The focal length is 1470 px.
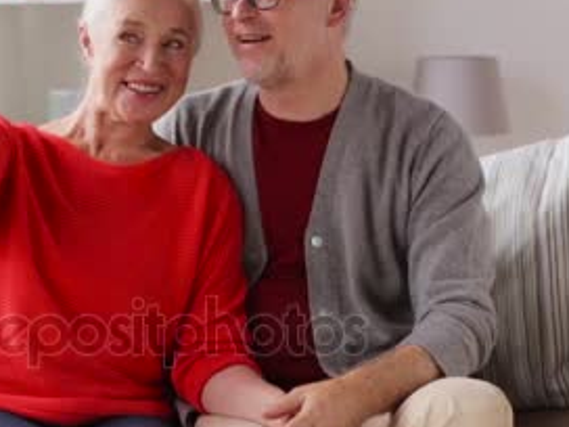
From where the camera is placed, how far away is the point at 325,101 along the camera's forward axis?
2.22 m

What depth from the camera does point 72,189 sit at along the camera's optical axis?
2.02 meters

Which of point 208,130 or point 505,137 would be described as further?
point 505,137

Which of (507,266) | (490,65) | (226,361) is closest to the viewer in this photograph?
(226,361)

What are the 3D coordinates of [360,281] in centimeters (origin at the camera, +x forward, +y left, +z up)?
(214, -11, -10)

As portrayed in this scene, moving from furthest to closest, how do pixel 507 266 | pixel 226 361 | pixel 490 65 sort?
pixel 490 65 > pixel 507 266 > pixel 226 361

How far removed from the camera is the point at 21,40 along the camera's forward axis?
12.6 ft

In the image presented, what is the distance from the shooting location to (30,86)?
387 cm

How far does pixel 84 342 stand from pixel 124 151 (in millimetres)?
290

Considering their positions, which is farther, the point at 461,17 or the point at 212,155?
the point at 461,17

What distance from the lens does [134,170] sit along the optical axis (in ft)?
6.71

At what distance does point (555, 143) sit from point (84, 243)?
0.96m

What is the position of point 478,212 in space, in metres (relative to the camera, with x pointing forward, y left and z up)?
(2.14, -0.28, 0.00)

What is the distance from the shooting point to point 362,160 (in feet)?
7.09

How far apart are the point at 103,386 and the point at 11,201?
0.92 ft

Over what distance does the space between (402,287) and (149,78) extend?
49 centimetres

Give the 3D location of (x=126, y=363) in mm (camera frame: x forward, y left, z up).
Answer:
(1989, 214, -203)

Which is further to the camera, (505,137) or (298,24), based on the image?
(505,137)

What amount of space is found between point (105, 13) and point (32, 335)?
0.47m

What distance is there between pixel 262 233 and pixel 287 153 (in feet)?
0.42

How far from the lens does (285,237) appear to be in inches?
85.1

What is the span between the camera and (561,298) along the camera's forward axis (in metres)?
2.42

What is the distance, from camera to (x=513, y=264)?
2.45 m
